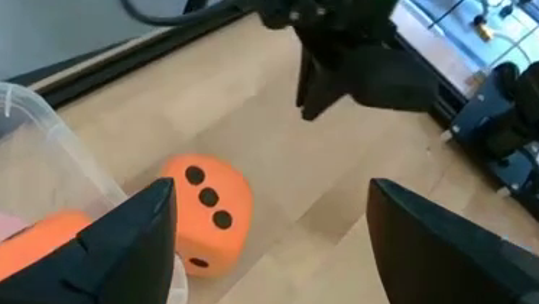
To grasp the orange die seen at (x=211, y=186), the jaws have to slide left.
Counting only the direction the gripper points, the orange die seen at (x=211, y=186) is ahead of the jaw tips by 25 cm.
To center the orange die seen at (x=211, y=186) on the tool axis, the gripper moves 2 cm to the left and 13 cm down.
